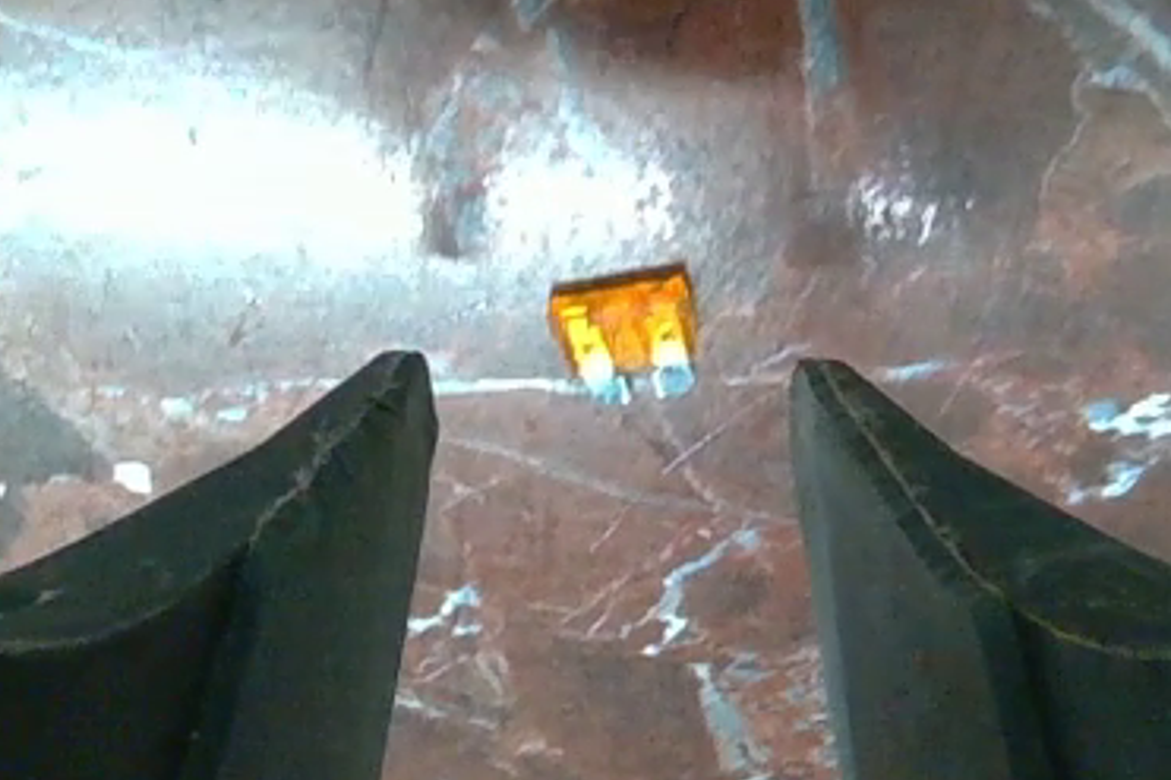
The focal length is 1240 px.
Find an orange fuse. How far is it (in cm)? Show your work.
Pixel: (626, 326)
Opposite edges: (559, 344), (694, 328)
Apparent size = √((694 - 559)² + (344 - 328)²) = 136 px
Physical size ≈ 1.8 cm
Distance from the camera = focal length · physical size / apparent size = 1240 · 1.8 / 136 = 16.4 cm
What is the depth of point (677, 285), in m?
0.162
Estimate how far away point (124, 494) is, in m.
0.186
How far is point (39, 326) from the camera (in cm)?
16.8
